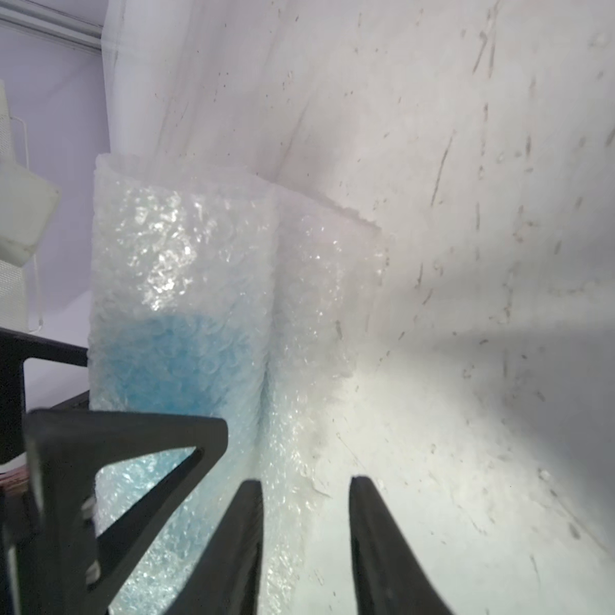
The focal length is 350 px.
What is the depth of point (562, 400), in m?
0.092
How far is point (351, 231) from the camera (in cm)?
14.5
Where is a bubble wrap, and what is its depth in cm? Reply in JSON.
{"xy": [231, 312], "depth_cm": 14.5}
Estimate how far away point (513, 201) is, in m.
0.098
